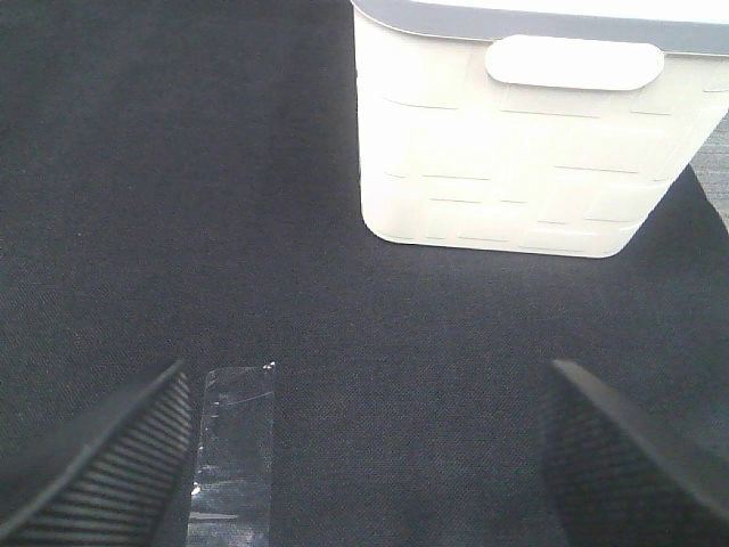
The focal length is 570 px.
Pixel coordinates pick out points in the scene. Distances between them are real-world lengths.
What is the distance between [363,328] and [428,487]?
0.11m

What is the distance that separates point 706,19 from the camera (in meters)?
0.29

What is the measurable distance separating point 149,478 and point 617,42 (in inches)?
11.50

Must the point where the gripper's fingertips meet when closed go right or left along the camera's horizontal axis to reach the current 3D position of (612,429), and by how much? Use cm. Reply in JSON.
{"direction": "right", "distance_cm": 3.9}

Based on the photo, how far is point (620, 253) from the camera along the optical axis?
0.46m

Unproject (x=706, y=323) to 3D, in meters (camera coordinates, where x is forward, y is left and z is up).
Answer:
(0.419, -0.249, -0.050)

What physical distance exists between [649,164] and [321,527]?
11.51 inches

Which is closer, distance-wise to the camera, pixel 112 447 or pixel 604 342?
pixel 112 447

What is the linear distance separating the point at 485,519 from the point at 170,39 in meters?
0.55

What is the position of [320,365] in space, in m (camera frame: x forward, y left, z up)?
(0.379, 0.029, -0.074)

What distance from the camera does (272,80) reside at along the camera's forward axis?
57.5cm

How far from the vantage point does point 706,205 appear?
500mm

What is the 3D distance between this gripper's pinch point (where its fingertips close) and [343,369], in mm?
262

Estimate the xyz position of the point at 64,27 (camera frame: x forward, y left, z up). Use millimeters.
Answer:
(609, 318, 239)

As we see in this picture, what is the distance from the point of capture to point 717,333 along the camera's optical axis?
0.41m

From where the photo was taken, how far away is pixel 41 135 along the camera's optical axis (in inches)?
19.78

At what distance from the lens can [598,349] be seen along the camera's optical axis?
1.309ft

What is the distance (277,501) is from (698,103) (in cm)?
32.3

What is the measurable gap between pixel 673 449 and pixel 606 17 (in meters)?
0.26

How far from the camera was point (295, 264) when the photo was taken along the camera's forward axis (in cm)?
43.1

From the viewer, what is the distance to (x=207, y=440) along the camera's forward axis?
0.34m

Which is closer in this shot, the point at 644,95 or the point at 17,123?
the point at 644,95

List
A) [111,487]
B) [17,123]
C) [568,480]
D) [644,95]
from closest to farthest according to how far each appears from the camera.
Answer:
[111,487]
[568,480]
[644,95]
[17,123]

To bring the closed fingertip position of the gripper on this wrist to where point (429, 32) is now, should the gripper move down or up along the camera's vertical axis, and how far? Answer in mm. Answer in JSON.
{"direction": "up", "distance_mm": 146}

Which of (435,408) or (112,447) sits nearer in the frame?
(112,447)

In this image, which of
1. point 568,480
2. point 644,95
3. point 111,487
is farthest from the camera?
point 644,95

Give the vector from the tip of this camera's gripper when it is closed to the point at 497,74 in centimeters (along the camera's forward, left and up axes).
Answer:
(18.8, -7.1, 12.8)
